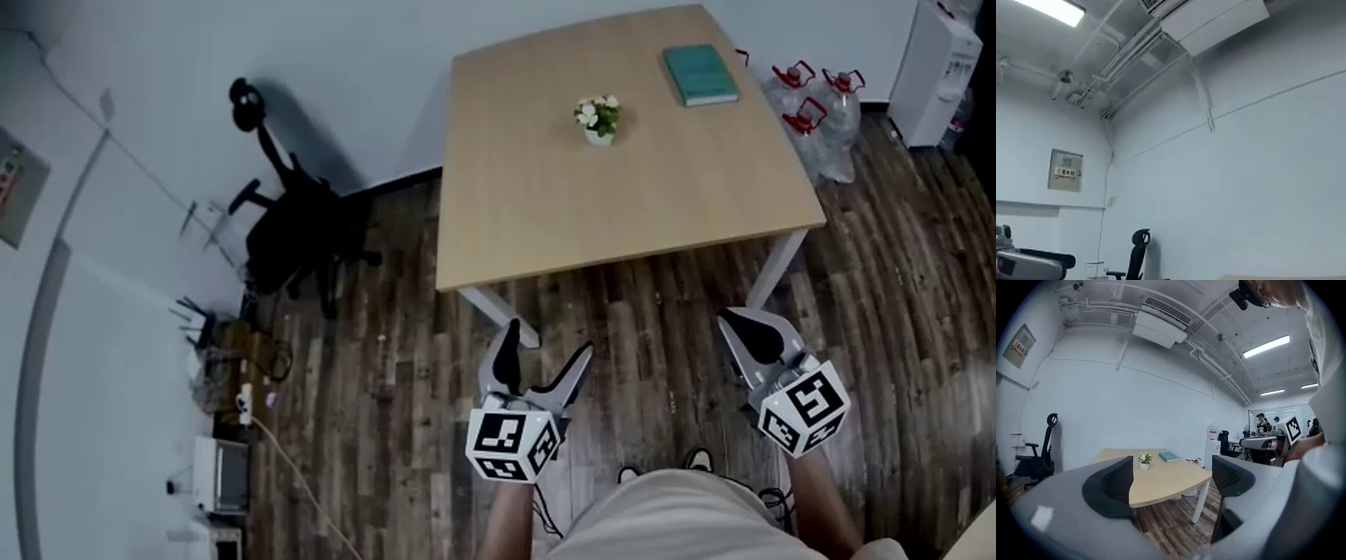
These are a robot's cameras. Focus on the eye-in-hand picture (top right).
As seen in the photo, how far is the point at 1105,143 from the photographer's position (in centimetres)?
284.1

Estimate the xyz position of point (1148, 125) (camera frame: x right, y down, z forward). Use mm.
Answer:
(-285, -190, 2408)

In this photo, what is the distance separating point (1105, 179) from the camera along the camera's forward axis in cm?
260.7

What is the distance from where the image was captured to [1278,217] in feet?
3.583

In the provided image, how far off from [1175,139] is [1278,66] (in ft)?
3.880

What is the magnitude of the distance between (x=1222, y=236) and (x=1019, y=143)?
8.206 ft

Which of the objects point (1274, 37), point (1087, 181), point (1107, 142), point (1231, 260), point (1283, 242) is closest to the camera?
point (1283, 242)

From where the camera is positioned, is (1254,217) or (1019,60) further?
(1019,60)

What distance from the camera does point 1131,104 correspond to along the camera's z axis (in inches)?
112.46

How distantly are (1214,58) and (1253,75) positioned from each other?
1.837 ft

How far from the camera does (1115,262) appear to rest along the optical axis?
206.5cm

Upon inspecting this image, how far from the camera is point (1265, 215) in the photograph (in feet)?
3.779

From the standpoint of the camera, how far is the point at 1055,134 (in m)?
2.342

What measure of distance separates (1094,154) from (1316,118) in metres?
2.623

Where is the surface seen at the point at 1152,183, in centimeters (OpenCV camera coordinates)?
(-21.4, 48.6, 203.0)

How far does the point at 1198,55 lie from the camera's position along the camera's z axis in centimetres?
219.8

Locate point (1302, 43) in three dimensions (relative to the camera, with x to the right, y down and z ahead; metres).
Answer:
(1.080, -0.883, 1.393)

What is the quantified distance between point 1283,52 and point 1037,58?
2.679 metres

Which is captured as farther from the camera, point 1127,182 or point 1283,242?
point 1127,182

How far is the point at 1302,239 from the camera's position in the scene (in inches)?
36.65

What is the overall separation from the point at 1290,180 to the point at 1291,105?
0.570 metres

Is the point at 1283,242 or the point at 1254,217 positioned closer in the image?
the point at 1283,242

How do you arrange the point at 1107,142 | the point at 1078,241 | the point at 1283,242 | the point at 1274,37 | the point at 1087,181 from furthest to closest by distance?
the point at 1107,142, the point at 1087,181, the point at 1078,241, the point at 1274,37, the point at 1283,242
